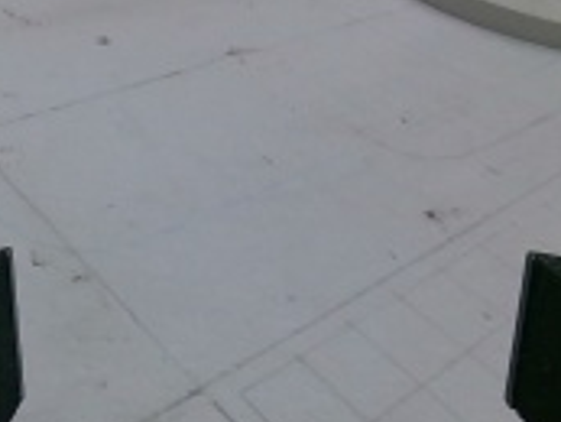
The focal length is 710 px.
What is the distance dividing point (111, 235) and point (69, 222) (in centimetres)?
1.3

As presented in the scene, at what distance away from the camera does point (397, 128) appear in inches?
10.97

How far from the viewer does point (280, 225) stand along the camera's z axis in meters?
0.219

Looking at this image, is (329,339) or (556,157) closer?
(329,339)

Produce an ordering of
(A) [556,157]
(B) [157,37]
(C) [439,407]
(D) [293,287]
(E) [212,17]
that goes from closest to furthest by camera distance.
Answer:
(C) [439,407] < (D) [293,287] < (A) [556,157] < (B) [157,37] < (E) [212,17]

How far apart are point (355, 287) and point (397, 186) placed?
0.056 metres

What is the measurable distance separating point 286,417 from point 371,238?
0.247 feet

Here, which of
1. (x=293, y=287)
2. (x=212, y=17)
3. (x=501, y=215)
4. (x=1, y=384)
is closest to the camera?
(x=1, y=384)

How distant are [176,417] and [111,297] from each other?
4.1 cm

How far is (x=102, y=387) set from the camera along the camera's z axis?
15.9cm

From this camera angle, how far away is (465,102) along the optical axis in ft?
1.002

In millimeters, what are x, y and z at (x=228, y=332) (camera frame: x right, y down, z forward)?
(-14, 31, 180)

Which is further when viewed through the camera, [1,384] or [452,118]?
[452,118]

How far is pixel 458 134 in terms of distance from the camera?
282 millimetres

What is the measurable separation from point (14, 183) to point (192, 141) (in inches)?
2.55

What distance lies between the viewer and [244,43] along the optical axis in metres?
0.316

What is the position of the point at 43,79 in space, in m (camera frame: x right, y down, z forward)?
(-0.091, -0.050, 0.265)

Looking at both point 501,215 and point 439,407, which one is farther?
point 501,215

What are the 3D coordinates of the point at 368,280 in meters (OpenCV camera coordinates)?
(0.025, 0.020, 0.206)

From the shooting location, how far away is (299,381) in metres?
0.172

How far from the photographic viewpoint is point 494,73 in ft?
1.091

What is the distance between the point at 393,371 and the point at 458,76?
18.0cm

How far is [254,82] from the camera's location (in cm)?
28.8
